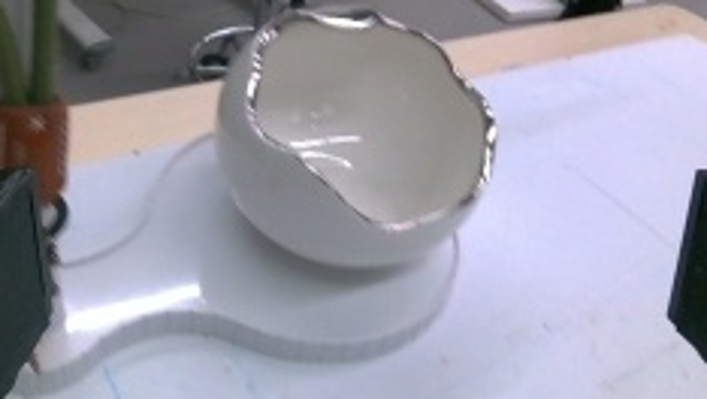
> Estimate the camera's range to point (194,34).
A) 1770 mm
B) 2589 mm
A)
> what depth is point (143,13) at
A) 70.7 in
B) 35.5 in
A)
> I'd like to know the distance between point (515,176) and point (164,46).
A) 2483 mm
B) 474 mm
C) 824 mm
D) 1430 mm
D)
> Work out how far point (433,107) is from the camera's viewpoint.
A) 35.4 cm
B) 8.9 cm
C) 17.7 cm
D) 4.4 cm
A)
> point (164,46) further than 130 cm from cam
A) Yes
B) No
A)
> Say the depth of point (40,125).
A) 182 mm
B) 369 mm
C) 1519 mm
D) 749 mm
A)
